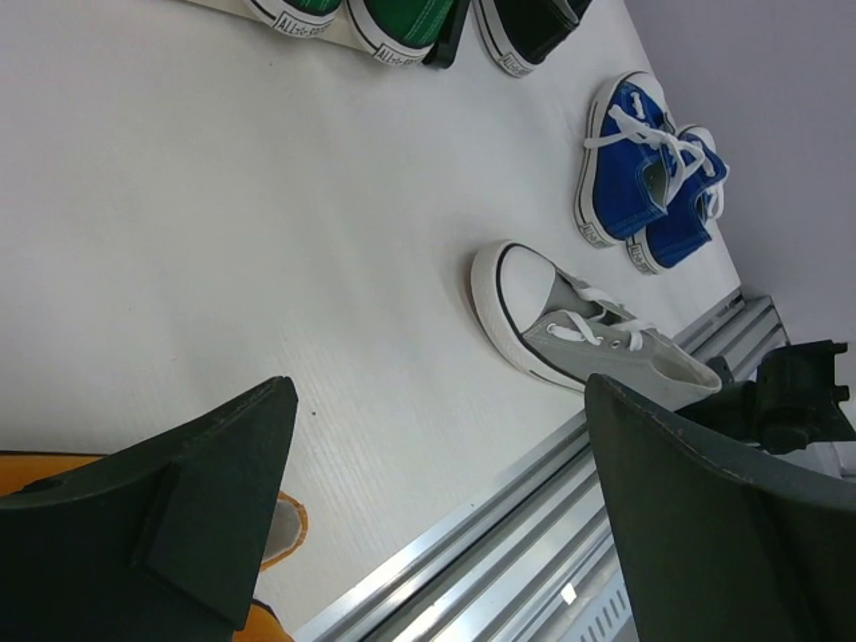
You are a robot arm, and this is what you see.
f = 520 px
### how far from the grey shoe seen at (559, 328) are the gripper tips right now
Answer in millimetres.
274 millimetres

